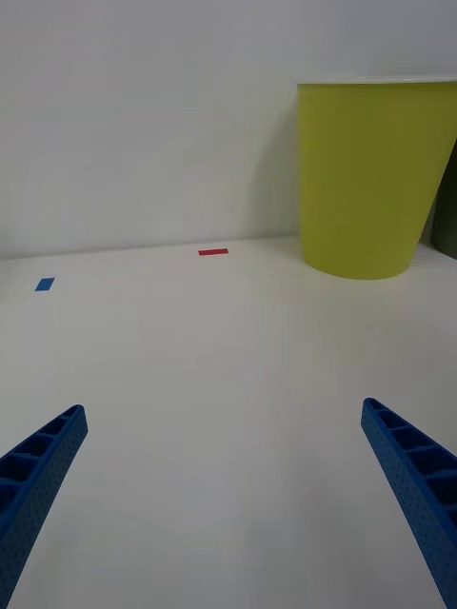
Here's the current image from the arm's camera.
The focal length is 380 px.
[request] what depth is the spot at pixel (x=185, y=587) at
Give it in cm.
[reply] About 20.3 centimeters.
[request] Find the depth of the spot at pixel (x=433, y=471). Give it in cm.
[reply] About 11.6 centimeters.
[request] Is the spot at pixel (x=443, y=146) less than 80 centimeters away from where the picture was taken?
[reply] Yep.
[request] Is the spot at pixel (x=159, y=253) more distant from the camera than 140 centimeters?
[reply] Nope.
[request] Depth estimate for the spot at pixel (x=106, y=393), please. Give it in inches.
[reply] About 12.9 inches.
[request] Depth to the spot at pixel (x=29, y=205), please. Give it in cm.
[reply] About 55.6 centimeters.
